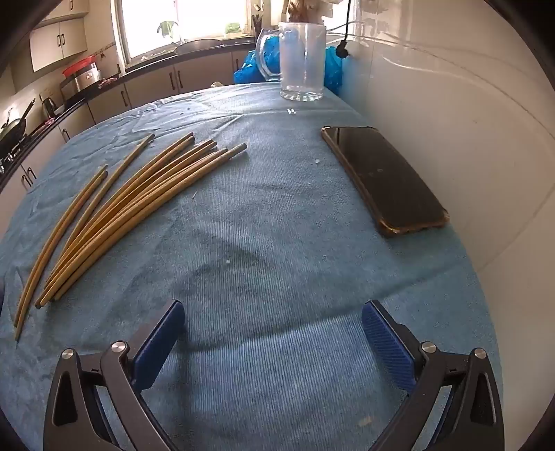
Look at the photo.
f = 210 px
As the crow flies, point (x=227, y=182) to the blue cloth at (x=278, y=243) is 7.7 cm.
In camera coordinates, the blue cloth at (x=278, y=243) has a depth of 14.3 cm.
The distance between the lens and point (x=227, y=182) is 17.9 cm.
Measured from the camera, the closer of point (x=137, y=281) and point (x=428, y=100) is point (x=137, y=281).
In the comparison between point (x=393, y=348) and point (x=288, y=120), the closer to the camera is point (x=393, y=348).
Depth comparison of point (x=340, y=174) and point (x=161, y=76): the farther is point (x=161, y=76).
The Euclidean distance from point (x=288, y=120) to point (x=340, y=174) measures 12.8 cm.
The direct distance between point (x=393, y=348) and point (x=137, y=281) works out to 15.6 cm.
